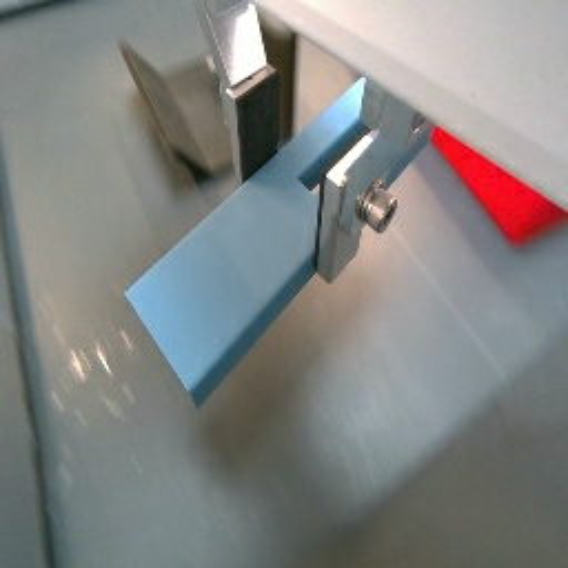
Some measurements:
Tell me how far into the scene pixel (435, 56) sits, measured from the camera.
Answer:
0.06 m
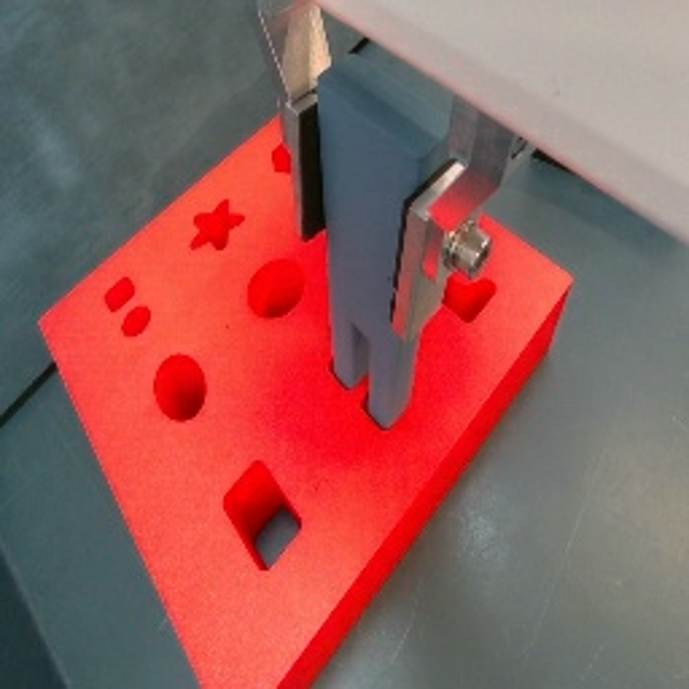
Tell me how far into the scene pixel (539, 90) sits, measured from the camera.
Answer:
0.06 m
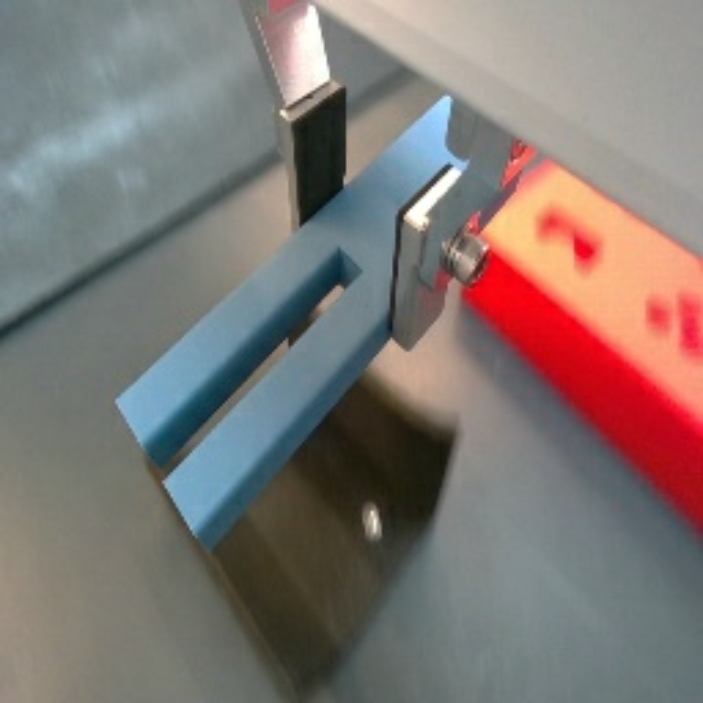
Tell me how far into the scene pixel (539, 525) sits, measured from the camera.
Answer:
0.24 m
